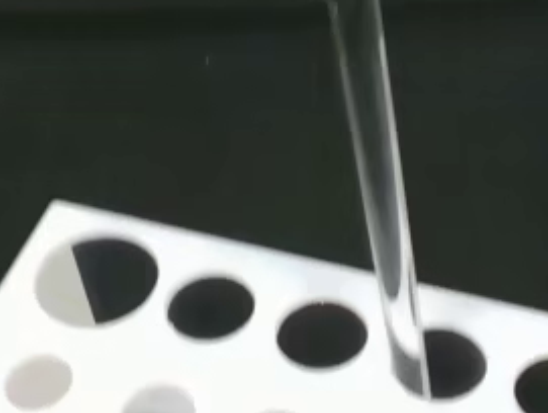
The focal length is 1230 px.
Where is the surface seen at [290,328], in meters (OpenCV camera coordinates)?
(0.004, 0.031, 0.306)

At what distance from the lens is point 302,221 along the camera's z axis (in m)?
0.431

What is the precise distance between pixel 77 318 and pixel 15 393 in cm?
3.3

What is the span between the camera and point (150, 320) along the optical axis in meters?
0.297

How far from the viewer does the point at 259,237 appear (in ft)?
1.401

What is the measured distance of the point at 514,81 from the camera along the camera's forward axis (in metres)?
0.470

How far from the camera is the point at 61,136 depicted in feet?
1.532

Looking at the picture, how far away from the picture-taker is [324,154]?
452 mm

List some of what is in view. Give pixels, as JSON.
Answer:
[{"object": "clear glass rod", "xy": [360, 88]}]

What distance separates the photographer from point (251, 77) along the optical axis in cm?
48.2

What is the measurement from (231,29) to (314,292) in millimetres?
224

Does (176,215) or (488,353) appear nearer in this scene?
(488,353)

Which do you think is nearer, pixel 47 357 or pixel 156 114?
pixel 47 357

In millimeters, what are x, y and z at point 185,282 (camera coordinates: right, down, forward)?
(-22, 19, 306)

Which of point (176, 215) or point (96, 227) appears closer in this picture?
point (96, 227)

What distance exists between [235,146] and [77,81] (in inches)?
2.93

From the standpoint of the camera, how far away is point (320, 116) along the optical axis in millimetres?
465
